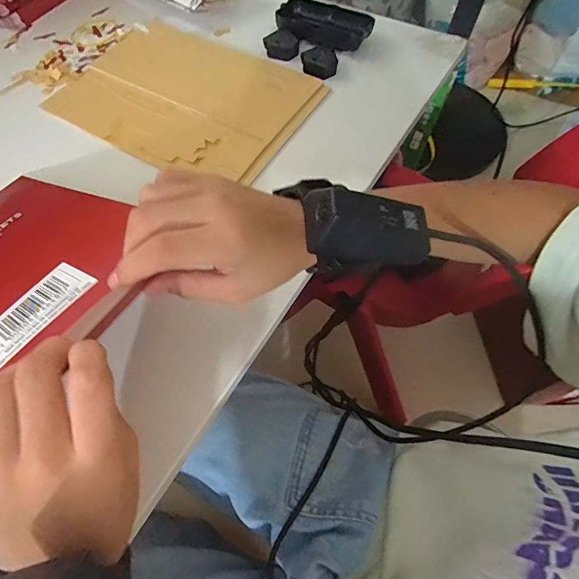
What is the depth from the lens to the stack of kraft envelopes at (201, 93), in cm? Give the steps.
Edge pixels: (43, 106), (327, 88)
Physical size parallel to the image plane ≈ 31.2 cm
Size in the image = √((327 - 43)² + (106 - 88)²) = 285 px
Focal length ≈ 410 px
Distance = focal length · physical size / size in the image = 410 · 31.2 / 285 = 44.9 cm
